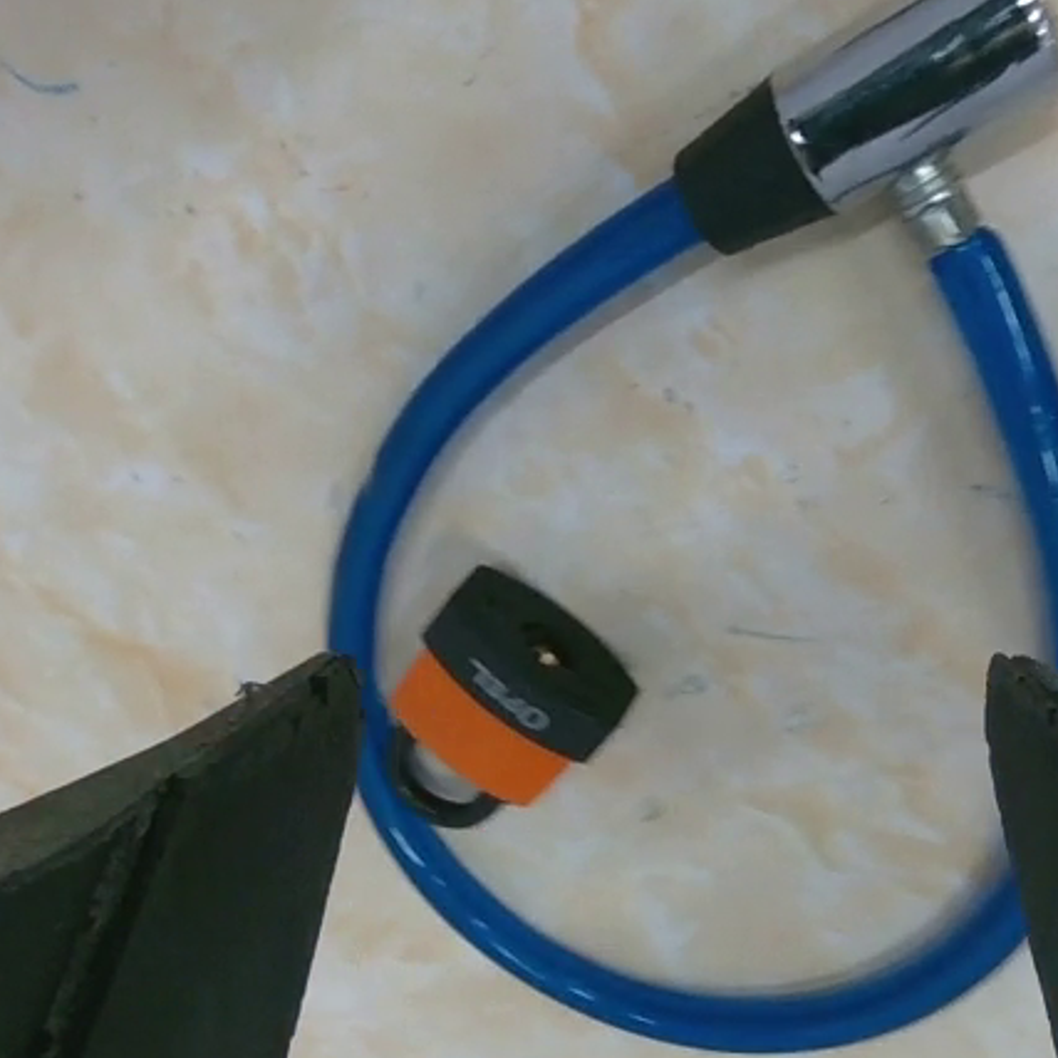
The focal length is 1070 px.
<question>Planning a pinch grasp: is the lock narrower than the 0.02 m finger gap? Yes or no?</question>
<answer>No.</answer>
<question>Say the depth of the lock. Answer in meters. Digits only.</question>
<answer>0.225</answer>
